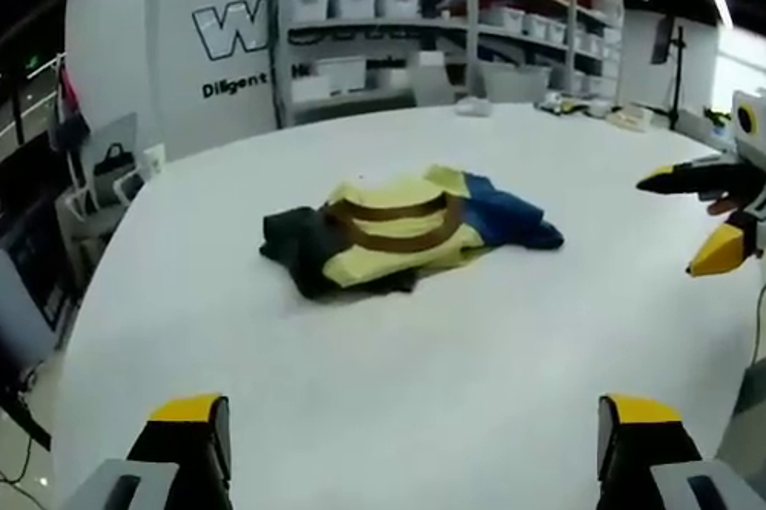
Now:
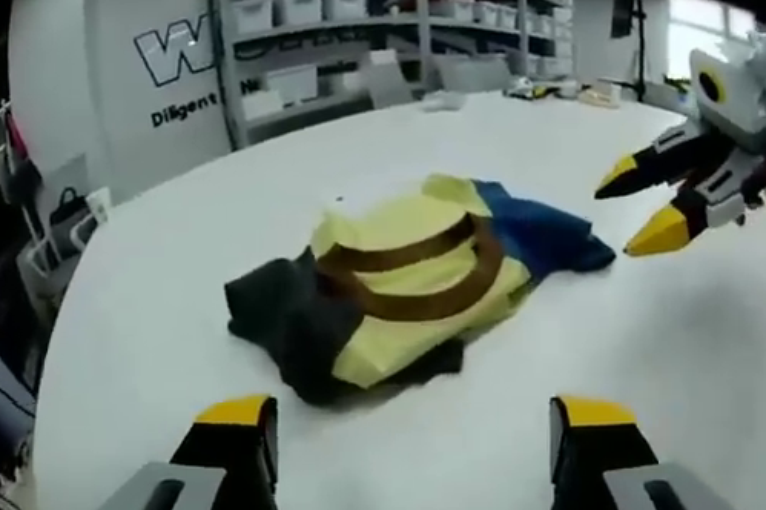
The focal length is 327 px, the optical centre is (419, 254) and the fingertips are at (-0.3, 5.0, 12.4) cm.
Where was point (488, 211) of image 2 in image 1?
[468, 194]
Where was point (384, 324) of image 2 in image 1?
[365, 252]
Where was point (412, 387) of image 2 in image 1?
[376, 296]
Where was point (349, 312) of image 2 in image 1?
[343, 241]
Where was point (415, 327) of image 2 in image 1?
[385, 256]
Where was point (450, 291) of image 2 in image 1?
[415, 238]
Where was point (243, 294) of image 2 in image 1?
[275, 224]
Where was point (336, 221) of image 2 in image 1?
[349, 187]
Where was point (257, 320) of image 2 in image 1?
[281, 241]
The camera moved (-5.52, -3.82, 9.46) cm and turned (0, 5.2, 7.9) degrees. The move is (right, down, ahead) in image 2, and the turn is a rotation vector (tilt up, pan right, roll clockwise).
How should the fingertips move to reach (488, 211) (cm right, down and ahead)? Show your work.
Same point in image 1: (468, 194)
Lens distortion: small
Corrected for the turn = (468, 194) rotated by (0, -5.2, -7.9) degrees = (429, 190)
Parallax in x = 429 - 488 = -59 px
Pixels from centre = 429 - 419 = 10 px
Depth = (focal length * move right - pixels from centre * move ahead) / parallax = (327 * (-5.52) - 10 * 9.46) / (-59) = (-1805.04 - 94.6) / (-59) = -1899.64 / (-59) = 32.2 cm
Right of the camera: about 7.0 cm
Down from the camera: about -4.4 cm
From the fingertips = (right, down, depth) - fingertips = (7.0, -4.4, 32.2) - (-0.3, 5.0, 12.4) = (7.3, -9.4, 19.8) cm
Would the fingertips close on that exact spot? no
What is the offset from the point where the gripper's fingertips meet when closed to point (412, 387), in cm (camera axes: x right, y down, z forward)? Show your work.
Same point in image 1: (376, 296)
Lens distortion: too large to triangulate
Depth by eye: about 19.3 cm
Right of the camera: about -0.4 cm
Down from the camera: about 8.3 cm
From the fingertips = (right, down, depth) - fingertips = (-0.4, 8.3, 19.3) - (-0.3, 5.0, 12.4) = (-0.1, 3.3, 6.9) cm
Would the fingertips close on that exact spot? no
